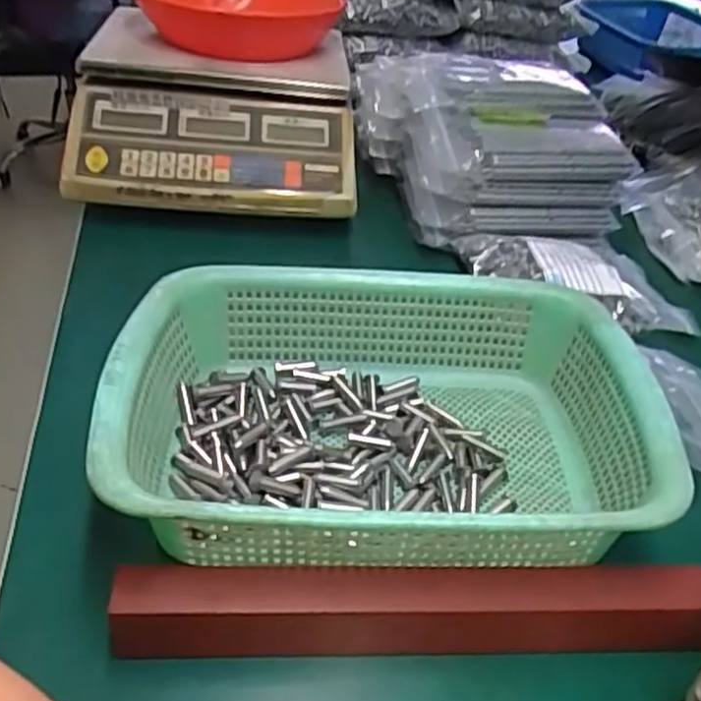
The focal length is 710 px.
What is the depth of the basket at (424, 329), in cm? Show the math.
Edges: (86, 435), (681, 435)
Actual size: about 35.4 cm
Size in the image = 681 - 86 = 595 px
Depth = focal length * actual size / size in the image = 710 * 35.4 / 595 = 42.2 cm
